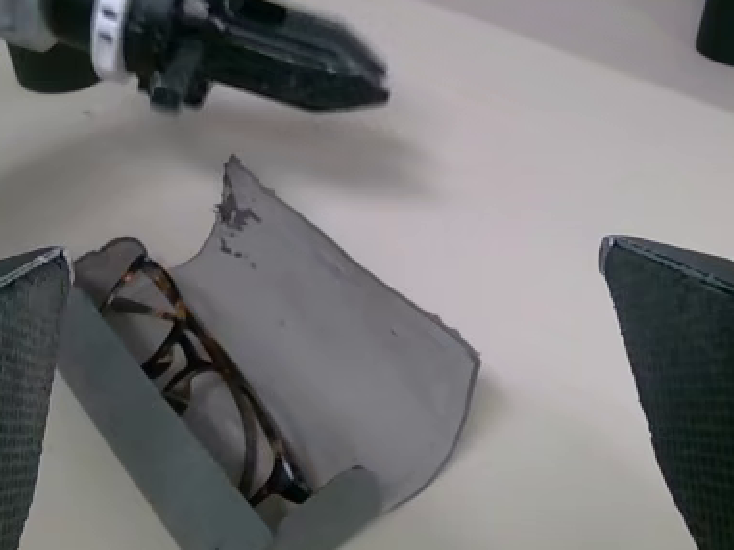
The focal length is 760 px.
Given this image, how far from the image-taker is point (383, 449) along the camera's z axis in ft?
0.899

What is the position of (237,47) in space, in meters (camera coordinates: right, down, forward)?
(-0.057, -0.101, 0.326)

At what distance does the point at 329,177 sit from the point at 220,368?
147 mm

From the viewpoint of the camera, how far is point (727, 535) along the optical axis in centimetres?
8.1

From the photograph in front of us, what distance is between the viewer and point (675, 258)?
9.2cm

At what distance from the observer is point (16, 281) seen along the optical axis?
3.16 inches

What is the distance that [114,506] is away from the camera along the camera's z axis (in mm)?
251

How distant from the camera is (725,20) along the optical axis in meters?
0.520

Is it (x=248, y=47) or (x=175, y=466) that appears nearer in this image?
(x=175, y=466)

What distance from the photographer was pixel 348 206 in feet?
1.262

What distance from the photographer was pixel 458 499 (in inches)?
10.21

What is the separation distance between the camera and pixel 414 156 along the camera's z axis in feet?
1.399

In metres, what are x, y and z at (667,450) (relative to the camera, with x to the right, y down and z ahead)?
(0.034, 0.020, 0.092)

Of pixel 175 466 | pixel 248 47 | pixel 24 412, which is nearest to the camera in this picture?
pixel 24 412

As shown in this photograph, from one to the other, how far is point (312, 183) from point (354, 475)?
0.600ft

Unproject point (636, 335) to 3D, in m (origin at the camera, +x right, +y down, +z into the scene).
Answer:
(0.033, 0.007, 0.099)

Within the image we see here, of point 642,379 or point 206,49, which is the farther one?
point 206,49

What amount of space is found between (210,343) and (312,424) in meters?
0.055

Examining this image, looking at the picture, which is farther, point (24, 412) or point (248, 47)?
point (248, 47)

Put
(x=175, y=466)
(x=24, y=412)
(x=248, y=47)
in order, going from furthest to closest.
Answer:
1. (x=248, y=47)
2. (x=175, y=466)
3. (x=24, y=412)

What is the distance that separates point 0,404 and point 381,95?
28.9 cm

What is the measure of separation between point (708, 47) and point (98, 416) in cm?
47.7

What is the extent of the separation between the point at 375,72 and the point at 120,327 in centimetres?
16.0
